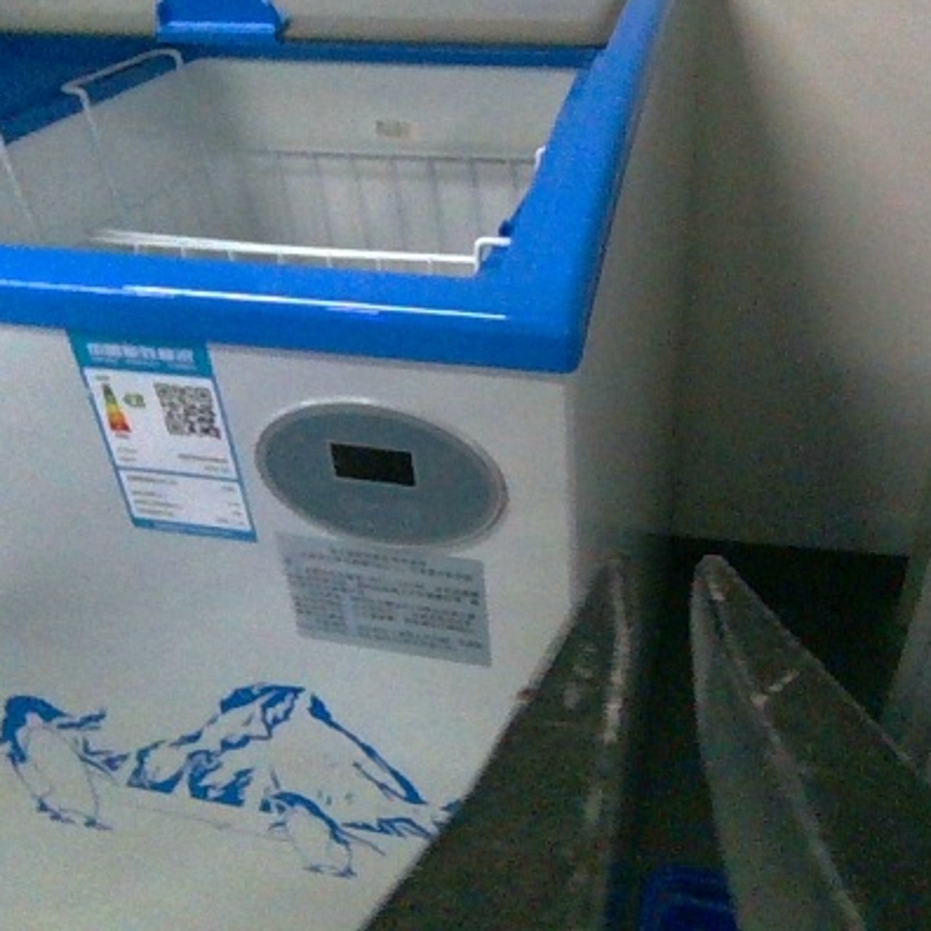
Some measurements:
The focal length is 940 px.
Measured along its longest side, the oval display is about 11.0 cm.
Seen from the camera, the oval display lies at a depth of 40.8 cm.
